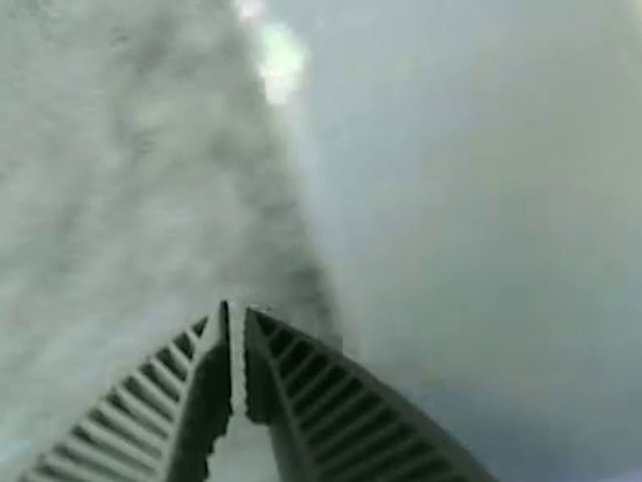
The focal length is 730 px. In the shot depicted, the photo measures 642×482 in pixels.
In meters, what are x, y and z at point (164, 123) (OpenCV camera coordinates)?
(-0.036, -0.027, 0.164)

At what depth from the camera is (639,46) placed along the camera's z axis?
0.152 m

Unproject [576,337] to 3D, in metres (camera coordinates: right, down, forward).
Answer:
(0.049, 0.018, 0.144)

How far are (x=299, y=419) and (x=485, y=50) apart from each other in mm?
96

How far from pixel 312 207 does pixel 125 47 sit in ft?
0.198

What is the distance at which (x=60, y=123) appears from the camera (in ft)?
0.551

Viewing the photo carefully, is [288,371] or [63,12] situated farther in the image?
[63,12]

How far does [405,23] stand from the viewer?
16.1 cm

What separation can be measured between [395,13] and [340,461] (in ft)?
0.351

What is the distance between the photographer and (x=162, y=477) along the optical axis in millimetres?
85

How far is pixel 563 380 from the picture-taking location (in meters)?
0.143

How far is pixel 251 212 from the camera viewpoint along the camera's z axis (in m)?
0.158

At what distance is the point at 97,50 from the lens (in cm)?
17.0

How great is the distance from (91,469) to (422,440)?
40 millimetres

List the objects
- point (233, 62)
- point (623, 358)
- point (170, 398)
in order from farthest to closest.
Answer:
point (233, 62) > point (623, 358) > point (170, 398)

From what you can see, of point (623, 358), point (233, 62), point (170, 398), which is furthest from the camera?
point (233, 62)

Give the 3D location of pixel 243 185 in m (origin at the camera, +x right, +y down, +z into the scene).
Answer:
(-0.017, -0.012, 0.159)

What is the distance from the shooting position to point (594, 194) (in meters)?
0.148

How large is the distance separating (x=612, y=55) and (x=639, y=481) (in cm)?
8.3

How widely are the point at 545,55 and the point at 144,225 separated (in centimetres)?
9.4

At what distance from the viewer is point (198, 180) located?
161 mm

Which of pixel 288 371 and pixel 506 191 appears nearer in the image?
pixel 288 371
